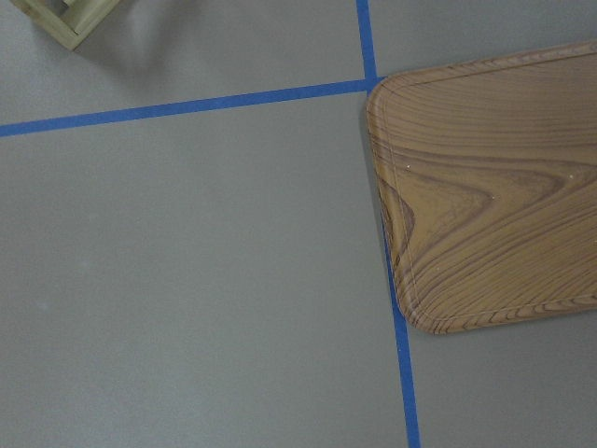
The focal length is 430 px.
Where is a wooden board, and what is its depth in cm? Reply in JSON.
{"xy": [495, 186], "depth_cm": 34.7}
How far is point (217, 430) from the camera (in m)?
0.363
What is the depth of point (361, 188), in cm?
36.3
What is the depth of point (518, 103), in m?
0.348
